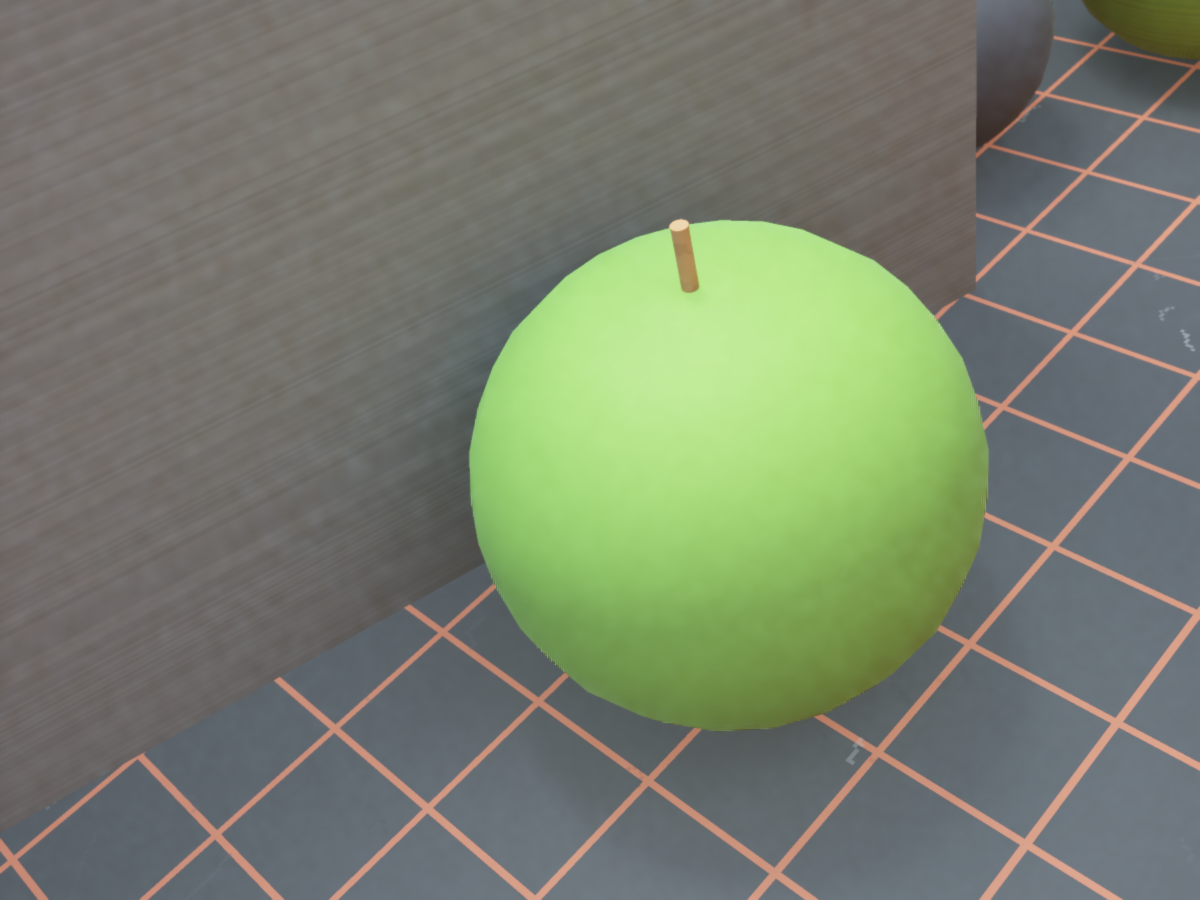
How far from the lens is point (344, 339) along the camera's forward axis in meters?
0.21

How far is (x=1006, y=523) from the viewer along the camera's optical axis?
0.23 meters

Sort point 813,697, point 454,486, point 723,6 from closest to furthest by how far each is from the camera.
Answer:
1. point 813,697
2. point 723,6
3. point 454,486

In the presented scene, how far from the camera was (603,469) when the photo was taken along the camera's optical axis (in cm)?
16.9

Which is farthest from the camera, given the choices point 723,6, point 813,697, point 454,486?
point 454,486

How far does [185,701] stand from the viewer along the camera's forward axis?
230mm

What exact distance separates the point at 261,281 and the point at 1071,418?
0.15 metres

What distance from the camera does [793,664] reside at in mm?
174

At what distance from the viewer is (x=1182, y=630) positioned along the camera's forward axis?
0.685ft

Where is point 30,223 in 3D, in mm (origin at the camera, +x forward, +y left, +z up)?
(172, 75, 30)

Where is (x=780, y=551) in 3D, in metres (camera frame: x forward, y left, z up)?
(0.165, -0.023, -0.013)

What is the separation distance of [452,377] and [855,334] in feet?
0.25

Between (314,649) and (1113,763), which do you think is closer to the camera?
(1113,763)

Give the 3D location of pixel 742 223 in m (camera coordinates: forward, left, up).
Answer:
(0.196, -0.021, 0.034)

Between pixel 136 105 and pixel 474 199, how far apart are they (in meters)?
0.05

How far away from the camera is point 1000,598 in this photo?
0.721ft

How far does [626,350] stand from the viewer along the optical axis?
17.4cm

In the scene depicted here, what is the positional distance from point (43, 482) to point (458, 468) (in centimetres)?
6.9

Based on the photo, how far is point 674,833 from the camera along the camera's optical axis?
0.20m

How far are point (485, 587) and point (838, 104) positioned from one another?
0.11 metres

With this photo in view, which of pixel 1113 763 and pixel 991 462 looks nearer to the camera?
pixel 1113 763
